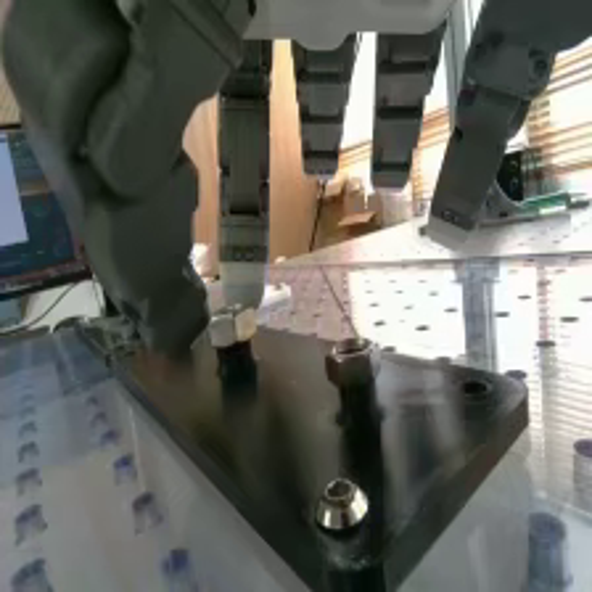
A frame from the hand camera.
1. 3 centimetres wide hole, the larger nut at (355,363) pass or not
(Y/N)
Y.
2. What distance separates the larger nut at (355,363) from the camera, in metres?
Roughly 0.09 metres.
